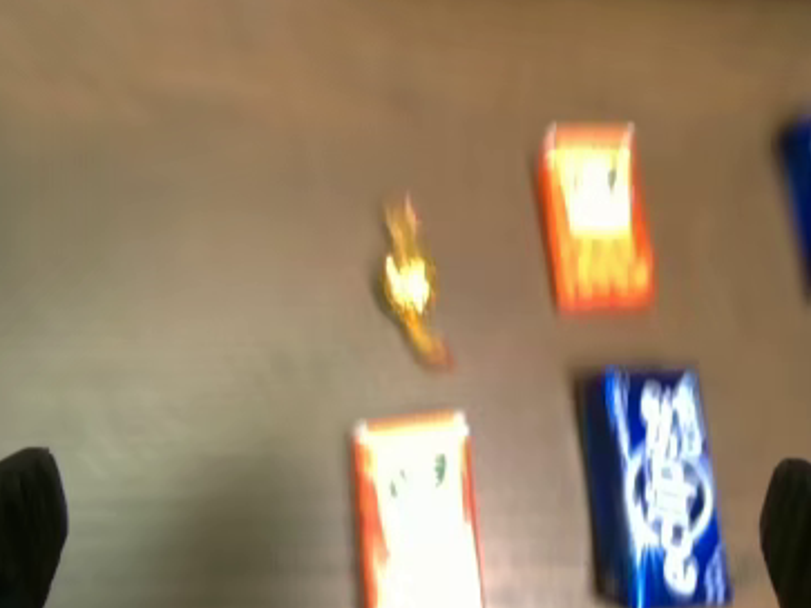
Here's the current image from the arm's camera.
Please estimate the fingertips' distance from the gold candy at (x=409, y=289).
Answer:
Distance is 6.5 inches.
